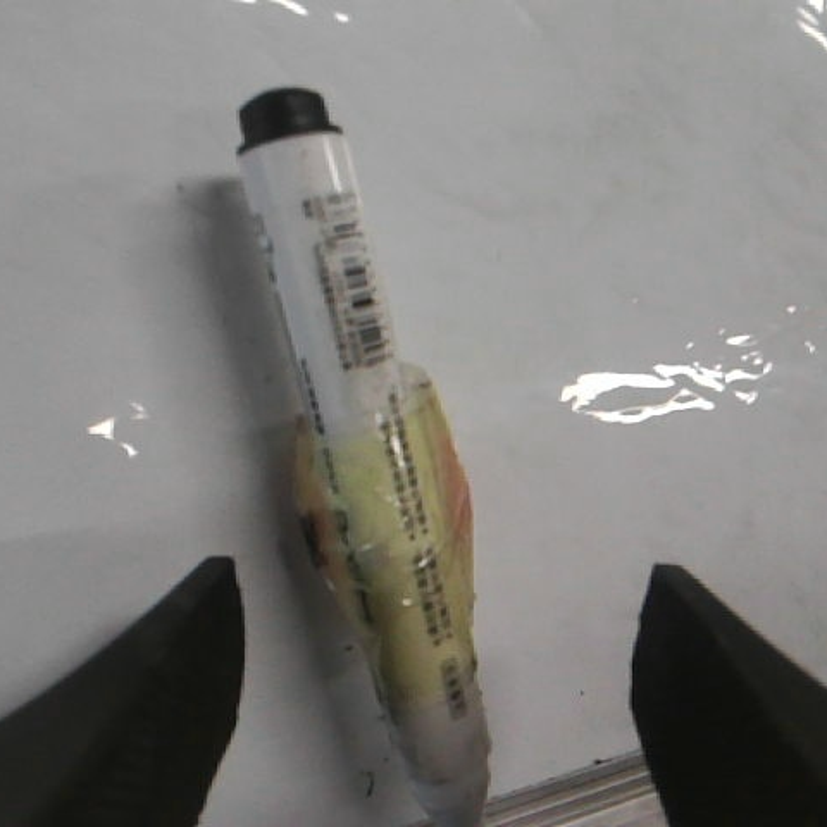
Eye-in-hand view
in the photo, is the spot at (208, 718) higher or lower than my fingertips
In the photo, the spot at (208, 718) appears lower than the fingertips.
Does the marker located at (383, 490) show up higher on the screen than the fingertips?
Yes.
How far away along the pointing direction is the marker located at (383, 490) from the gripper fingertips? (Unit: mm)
Estimated 26 mm.
